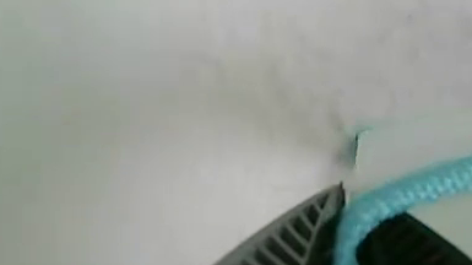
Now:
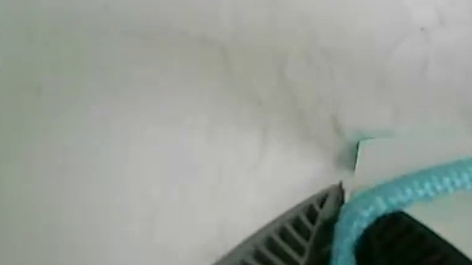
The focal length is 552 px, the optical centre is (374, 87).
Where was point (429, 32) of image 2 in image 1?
[415, 17]
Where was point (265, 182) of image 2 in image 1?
[273, 185]
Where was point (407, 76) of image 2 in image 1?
[399, 63]
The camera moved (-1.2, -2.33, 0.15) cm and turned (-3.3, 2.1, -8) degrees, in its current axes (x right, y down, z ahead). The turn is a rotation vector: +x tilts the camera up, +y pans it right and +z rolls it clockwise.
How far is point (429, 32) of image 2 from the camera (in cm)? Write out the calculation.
Same point in image 1: (415, 17)
Lens distortion: small
Without the rotation = (415, 17) rotated by (3.3, -2.1, 8) degrees = (407, -10)
Disparity in y = -10 − 32 = -42 px
Pixels from centre = -10 − 87 = -97 px
Depth = (focal length × move down − pixels from centre × move ahead) / disparity = (552 × (-2.33) − (-97) × 0.15) / (-42) = (-1286.16 − (-14.55)) / (-42) = -1271.61 / (-42) = 30.3 cm
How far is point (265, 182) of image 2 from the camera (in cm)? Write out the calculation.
Same point in image 1: (273, 185)
Lens distortion: small
Without the rotation = (273, 185) rotated by (3.3, -2.1, 8) degrees = (242, 137)
Disparity in y = 137 − 182 = -45 px
Pixels from centre = 137 − 87 = 50 px
Depth = (focal length × move down − pixels from centre × move ahead) / disparity = (552 × (-2.33) − 50 × 0.15) / (-45) = (-1286.16 − 7.5) / (-45) = -1293.66 / (-45) = 28.7 cm
